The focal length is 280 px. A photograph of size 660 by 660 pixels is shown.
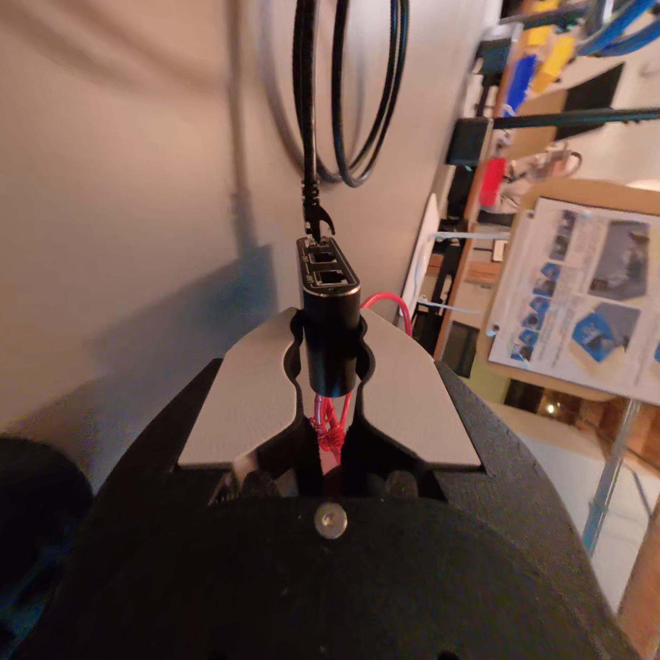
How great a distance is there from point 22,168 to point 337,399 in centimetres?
29.3

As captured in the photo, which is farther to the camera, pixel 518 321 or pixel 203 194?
pixel 518 321

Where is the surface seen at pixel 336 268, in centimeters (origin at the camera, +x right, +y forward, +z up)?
(0.2, 11.3, 2.5)

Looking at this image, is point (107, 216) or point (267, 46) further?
point (267, 46)

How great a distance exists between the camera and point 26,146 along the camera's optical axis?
6.9 centimetres

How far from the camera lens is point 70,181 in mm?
77

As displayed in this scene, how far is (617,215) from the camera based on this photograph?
0.437 m

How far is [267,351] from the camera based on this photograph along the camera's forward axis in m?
0.097

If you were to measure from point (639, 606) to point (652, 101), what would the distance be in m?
5.868

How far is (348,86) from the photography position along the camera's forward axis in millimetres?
181

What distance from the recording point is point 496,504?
0.184 feet

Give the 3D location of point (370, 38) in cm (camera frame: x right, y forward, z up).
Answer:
(2.7, 18.8, 19.8)

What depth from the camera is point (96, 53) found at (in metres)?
0.075

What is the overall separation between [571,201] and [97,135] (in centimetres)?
60.8

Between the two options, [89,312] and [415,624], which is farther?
[89,312]

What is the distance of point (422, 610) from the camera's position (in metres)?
0.040

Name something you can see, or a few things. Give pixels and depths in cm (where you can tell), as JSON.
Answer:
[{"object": "black switch", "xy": [330, 321], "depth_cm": 10.5}, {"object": "red cord", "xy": [330, 425]}, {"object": "black cord", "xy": [309, 107]}, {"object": "table", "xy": [125, 161], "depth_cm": 8.7}]

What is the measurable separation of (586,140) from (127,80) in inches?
219.63
